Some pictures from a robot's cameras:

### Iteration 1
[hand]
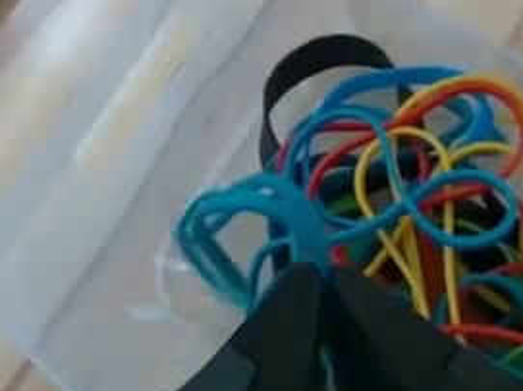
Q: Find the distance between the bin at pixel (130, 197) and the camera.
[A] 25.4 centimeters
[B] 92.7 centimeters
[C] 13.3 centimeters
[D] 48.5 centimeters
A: [A] 25.4 centimeters
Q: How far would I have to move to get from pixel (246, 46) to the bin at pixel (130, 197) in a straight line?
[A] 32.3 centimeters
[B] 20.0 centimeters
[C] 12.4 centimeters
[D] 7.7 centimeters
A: [D] 7.7 centimeters

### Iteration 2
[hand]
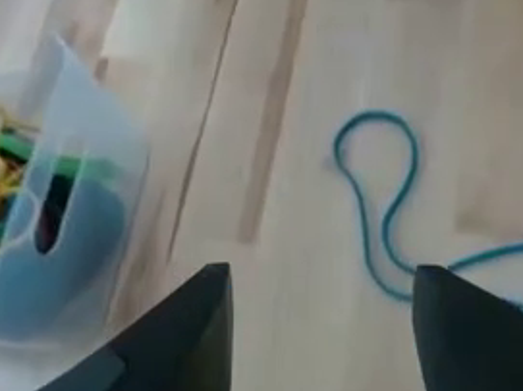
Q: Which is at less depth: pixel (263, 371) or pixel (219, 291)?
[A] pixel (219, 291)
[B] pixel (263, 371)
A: [A] pixel (219, 291)
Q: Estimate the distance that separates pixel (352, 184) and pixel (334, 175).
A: 1.0 centimeters
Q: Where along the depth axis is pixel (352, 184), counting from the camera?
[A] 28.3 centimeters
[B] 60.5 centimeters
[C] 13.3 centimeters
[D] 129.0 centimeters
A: [A] 28.3 centimeters
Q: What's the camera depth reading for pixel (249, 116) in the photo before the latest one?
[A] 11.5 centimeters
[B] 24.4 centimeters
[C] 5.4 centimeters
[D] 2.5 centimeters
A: [B] 24.4 centimeters
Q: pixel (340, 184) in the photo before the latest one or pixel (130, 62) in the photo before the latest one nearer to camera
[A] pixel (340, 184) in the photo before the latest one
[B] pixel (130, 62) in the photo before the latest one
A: [A] pixel (340, 184) in the photo before the latest one
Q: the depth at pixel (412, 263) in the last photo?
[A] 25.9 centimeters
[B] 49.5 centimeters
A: [A] 25.9 centimeters
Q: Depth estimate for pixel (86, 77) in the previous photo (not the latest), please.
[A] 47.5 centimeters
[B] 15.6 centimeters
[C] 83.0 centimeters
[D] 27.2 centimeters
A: [D] 27.2 centimeters
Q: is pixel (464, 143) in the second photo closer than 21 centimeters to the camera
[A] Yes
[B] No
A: [B] No
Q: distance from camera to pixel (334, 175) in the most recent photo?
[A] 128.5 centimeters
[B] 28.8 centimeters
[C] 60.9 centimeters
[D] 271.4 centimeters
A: [B] 28.8 centimeters
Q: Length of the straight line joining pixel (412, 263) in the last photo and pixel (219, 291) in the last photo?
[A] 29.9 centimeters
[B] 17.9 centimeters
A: [B] 17.9 centimeters
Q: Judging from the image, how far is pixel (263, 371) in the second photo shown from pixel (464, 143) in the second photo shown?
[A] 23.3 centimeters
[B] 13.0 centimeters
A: [B] 13.0 centimeters
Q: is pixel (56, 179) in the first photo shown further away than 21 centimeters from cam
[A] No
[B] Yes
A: [B] Yes
